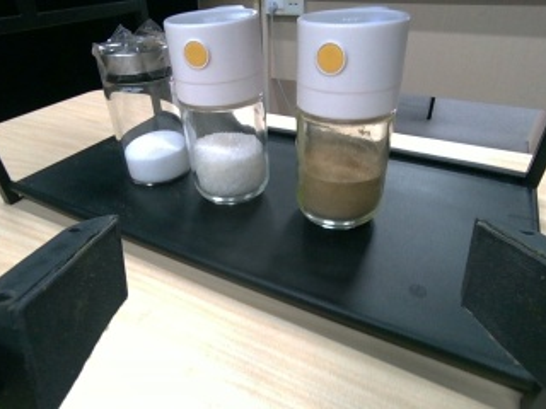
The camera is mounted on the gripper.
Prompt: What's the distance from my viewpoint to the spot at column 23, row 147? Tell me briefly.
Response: 40.9 centimetres.

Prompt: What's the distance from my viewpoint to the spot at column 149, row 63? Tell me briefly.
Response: 26.1 centimetres.

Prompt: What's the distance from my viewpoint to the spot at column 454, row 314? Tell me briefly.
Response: 19.7 centimetres.

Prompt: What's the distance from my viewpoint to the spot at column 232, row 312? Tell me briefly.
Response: 21.2 centimetres.

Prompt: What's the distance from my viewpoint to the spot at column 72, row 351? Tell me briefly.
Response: 7.0 centimetres.

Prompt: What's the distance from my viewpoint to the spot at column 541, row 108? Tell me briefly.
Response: 134.7 centimetres.

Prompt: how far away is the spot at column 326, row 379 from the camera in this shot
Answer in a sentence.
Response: I'd estimate 17.9 centimetres.

